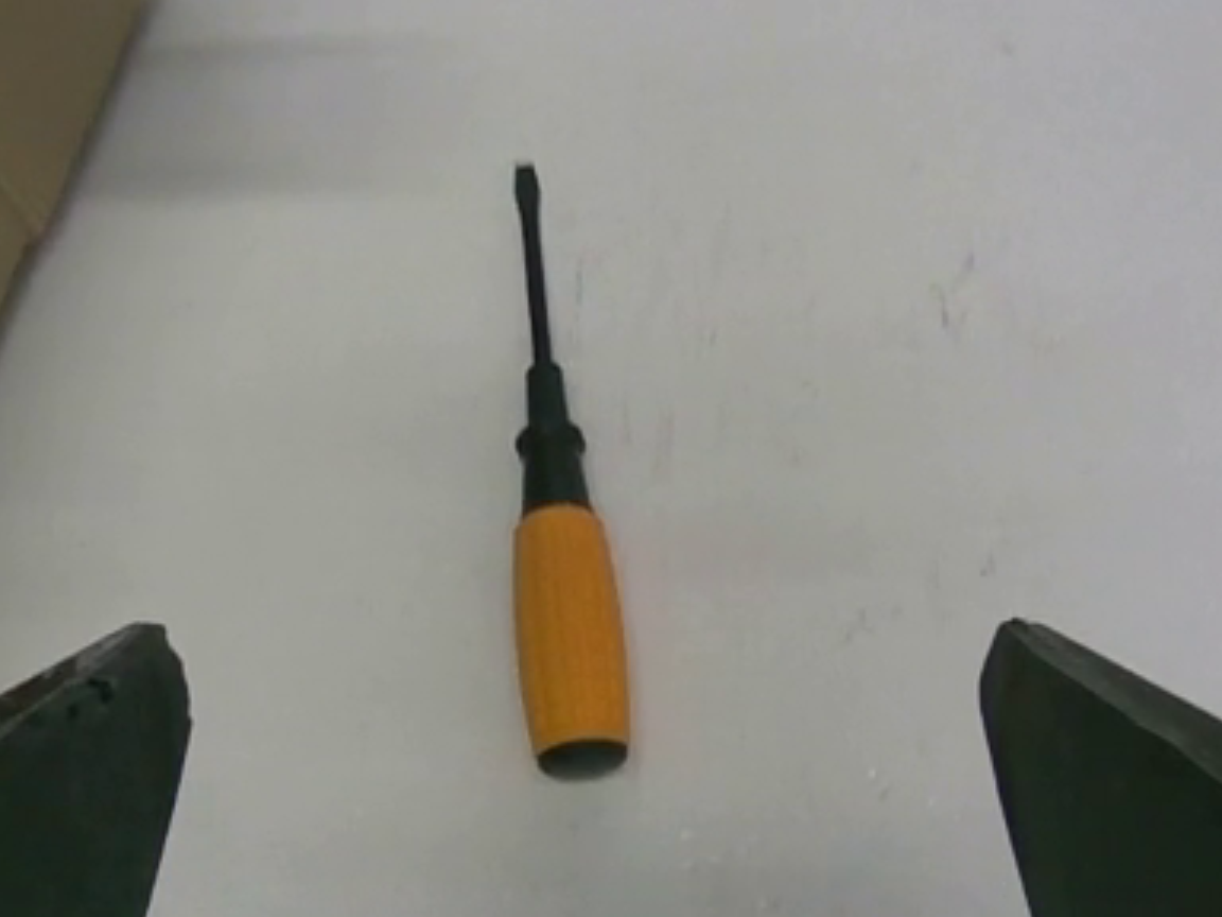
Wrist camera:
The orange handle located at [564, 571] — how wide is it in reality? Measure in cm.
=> 2.1 cm
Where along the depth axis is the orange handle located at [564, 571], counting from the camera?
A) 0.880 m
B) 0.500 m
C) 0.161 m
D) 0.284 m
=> D) 0.284 m
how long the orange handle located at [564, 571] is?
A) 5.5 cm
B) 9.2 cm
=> A) 5.5 cm
